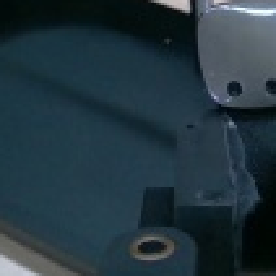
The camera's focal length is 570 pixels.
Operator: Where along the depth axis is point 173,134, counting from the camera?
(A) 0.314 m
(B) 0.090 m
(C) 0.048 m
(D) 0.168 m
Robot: A
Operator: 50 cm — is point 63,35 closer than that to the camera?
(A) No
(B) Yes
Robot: B
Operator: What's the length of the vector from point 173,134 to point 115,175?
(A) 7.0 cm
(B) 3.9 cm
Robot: B
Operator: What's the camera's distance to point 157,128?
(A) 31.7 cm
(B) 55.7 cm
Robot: A
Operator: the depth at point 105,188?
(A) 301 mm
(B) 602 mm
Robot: A
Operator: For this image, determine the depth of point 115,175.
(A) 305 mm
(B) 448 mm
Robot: A
